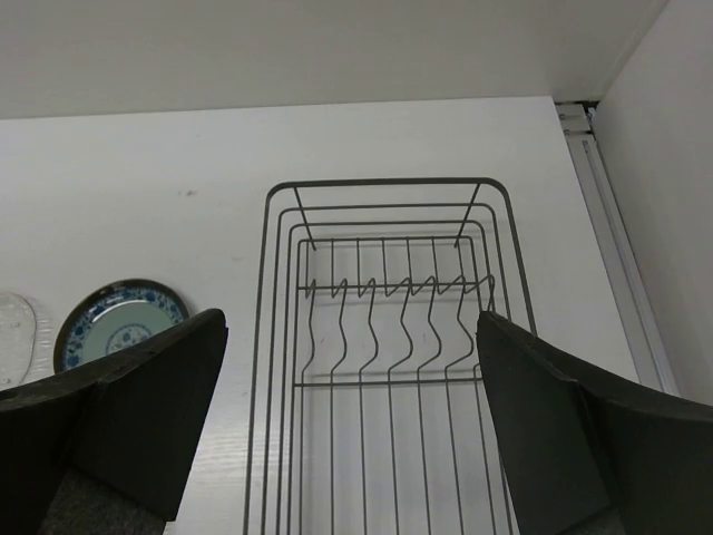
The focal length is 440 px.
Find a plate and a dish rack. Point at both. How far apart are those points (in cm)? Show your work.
Plate: pixel (129, 311), depth ≈ 50.7 cm
Dish rack: pixel (372, 435), depth ≈ 45.4 cm
Gap across the image ≈ 30.8 cm
Depth gap = 50.7 - 45.4 = 5.3 cm
Straight-line distance = √(gap across the image² + depth gap²) = √(30.8² + 5.3²) = 31.3 cm
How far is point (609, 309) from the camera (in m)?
0.51
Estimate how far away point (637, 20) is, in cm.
53.8
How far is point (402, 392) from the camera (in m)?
0.47
